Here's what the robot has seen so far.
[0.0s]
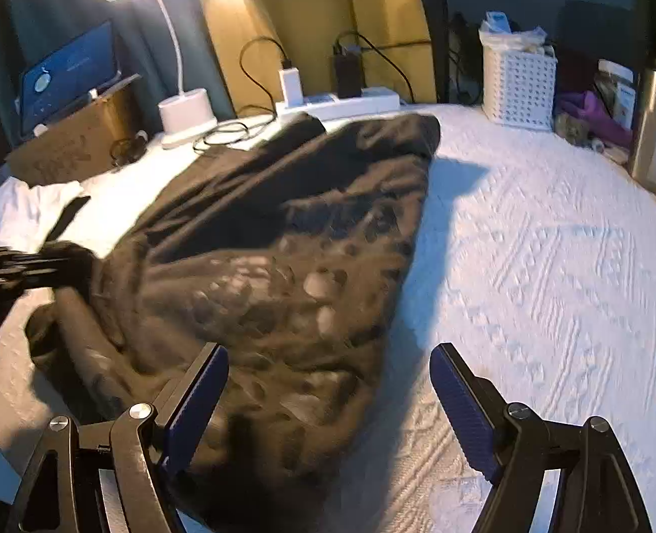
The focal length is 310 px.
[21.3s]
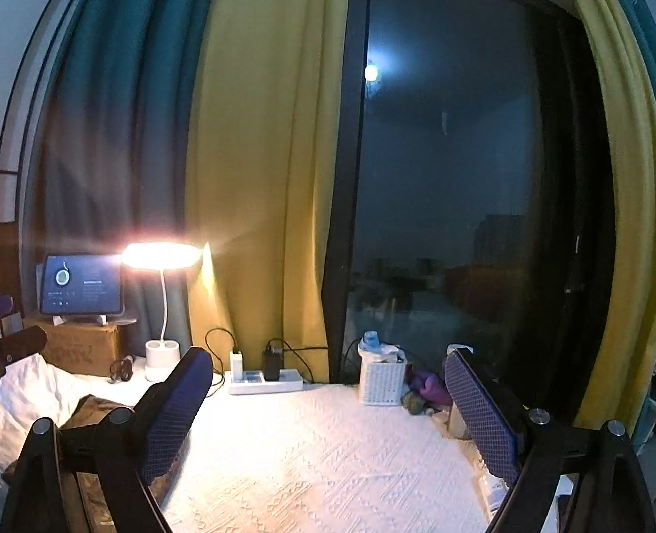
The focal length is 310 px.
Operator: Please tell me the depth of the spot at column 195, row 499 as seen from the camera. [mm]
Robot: 338 mm.
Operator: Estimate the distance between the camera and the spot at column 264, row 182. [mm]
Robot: 643 mm.
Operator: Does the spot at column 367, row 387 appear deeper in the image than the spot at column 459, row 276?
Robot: Nope.
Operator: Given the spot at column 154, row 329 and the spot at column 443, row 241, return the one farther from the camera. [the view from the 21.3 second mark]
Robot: The spot at column 443, row 241.
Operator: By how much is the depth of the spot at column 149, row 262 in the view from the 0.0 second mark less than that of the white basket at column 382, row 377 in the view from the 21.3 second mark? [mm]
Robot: 443 mm.
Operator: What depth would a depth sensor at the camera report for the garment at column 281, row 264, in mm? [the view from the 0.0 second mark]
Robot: 191 mm.
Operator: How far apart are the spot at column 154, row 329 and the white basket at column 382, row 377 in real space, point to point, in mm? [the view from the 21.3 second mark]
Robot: 581 mm.
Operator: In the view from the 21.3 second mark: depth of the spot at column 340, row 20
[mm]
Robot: 495 mm.
